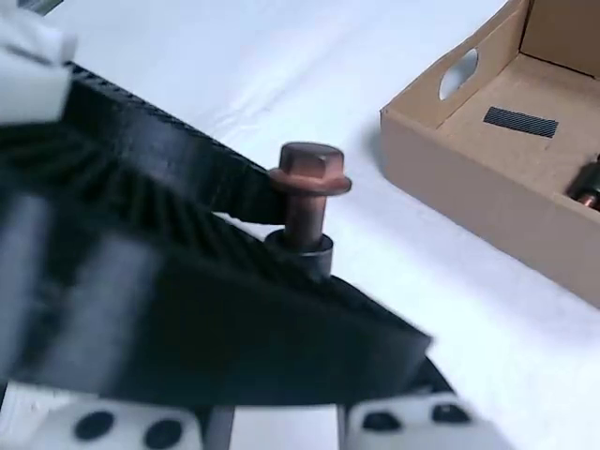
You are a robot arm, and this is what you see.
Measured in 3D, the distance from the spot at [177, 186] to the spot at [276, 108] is 0.293 m.
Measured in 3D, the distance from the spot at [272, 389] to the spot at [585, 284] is 0.238 m.
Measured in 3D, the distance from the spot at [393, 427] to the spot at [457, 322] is 0.192 m.
